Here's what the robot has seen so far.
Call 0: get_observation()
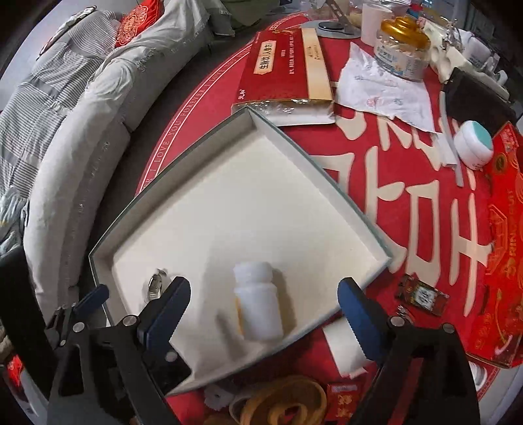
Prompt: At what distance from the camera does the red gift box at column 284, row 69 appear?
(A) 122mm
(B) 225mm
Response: B

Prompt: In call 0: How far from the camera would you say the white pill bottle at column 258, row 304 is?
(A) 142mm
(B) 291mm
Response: A

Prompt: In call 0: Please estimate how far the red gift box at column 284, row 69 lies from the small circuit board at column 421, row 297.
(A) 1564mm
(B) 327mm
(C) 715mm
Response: B

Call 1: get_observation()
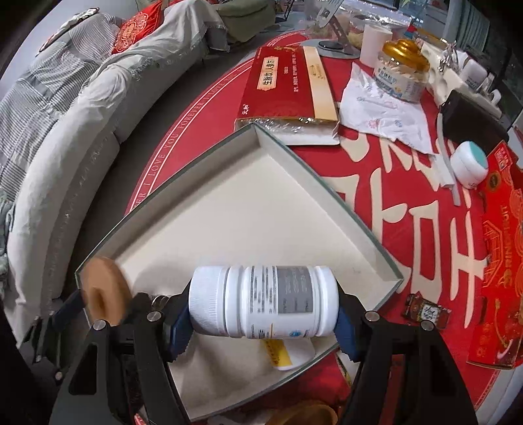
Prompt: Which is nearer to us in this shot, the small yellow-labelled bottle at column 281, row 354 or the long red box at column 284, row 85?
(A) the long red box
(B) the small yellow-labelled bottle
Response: B

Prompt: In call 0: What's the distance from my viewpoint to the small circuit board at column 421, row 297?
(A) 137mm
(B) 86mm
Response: A

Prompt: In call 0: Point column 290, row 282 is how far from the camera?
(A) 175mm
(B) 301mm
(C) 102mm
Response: A

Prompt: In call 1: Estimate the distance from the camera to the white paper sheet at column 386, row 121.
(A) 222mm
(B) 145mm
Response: A

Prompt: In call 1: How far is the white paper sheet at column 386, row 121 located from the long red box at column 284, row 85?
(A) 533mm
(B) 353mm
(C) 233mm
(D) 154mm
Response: D

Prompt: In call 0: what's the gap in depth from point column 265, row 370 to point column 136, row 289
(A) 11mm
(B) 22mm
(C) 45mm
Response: C

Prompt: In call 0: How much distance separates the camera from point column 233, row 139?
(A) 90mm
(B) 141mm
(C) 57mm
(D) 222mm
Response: D

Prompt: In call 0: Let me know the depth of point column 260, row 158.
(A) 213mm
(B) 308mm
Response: A

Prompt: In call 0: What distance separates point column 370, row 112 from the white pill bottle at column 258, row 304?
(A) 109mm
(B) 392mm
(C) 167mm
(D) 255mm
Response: D

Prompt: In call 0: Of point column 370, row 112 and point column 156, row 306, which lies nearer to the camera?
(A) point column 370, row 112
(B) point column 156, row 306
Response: B

